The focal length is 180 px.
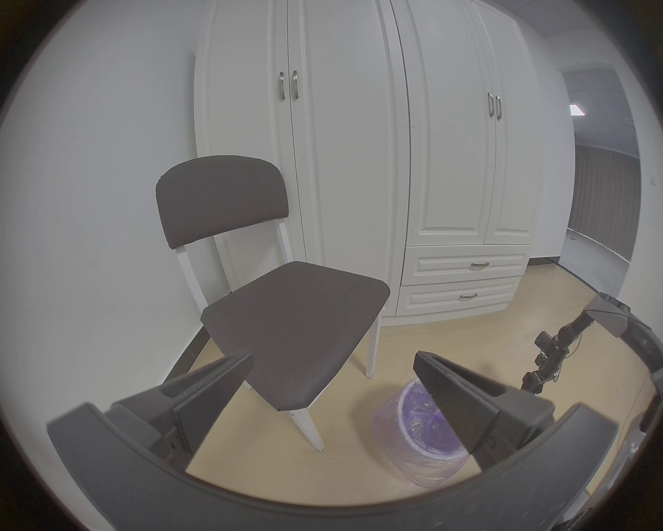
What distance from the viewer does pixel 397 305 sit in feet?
2.68

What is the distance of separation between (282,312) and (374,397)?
50.2 cm

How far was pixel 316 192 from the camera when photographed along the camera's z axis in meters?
0.60

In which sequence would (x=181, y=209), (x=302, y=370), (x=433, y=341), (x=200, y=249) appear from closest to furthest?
(x=302, y=370) → (x=181, y=209) → (x=433, y=341) → (x=200, y=249)

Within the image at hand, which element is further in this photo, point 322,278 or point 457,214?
point 457,214

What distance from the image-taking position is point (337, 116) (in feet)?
1.59

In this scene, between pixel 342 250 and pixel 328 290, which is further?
pixel 342 250

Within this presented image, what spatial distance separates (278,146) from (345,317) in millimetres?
585

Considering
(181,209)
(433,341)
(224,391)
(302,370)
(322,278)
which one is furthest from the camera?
(433,341)

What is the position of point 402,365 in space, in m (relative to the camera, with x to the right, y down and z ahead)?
(0.301, 0.426, 0.672)

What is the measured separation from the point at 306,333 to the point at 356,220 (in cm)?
45.8

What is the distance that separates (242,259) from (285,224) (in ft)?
0.83

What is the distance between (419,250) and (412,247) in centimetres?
3.4

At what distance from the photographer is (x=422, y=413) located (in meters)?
0.39

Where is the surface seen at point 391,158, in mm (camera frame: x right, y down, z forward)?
(206, -371, 541)

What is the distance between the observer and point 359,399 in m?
0.56

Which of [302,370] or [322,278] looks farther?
[322,278]

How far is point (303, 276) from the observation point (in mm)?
522

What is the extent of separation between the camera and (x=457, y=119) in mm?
452

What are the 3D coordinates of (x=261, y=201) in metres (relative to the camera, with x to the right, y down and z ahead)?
(-0.210, -0.193, 0.499)

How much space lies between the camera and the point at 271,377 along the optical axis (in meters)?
0.24

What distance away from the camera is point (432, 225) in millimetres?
641

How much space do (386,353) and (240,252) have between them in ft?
2.56
